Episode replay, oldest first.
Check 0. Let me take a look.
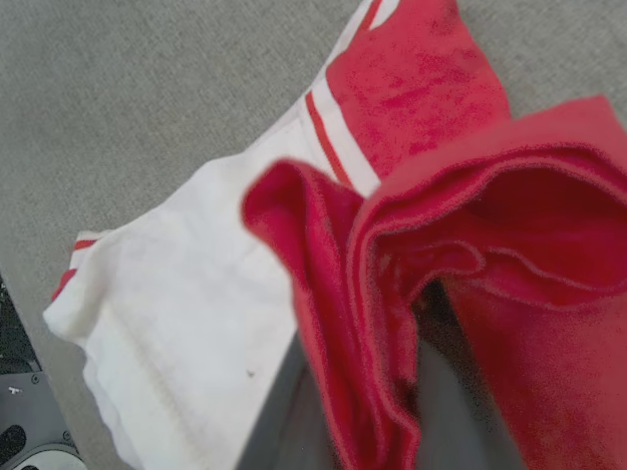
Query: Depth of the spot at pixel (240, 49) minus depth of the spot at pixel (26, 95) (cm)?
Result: -4.2 cm
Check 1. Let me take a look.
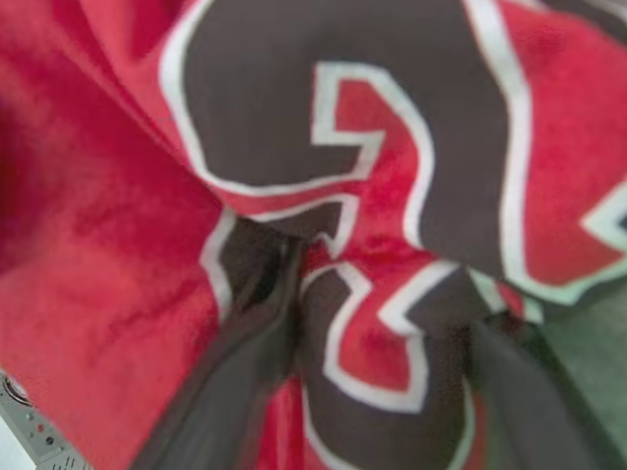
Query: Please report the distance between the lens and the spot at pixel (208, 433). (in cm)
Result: 7.0 cm
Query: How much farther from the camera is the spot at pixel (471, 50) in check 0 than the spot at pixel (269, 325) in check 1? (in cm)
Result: 6.0 cm
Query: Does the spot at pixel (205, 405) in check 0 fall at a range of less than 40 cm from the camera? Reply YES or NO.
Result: YES
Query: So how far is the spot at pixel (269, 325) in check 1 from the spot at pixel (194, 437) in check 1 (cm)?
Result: 2.2 cm
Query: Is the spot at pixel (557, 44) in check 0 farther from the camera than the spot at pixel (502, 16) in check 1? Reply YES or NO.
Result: YES
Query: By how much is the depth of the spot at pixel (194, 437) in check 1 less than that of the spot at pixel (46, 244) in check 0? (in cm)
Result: 15.3 cm
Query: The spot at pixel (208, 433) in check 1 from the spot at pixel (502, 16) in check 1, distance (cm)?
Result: 6.9 cm
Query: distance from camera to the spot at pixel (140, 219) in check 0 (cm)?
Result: 18.8 cm
